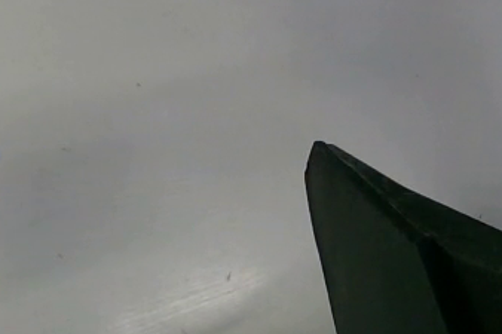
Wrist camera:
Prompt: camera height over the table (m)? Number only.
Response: 0.424

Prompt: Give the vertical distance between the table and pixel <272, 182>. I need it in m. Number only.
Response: 0.000

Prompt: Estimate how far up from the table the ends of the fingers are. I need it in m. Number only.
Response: 0.288

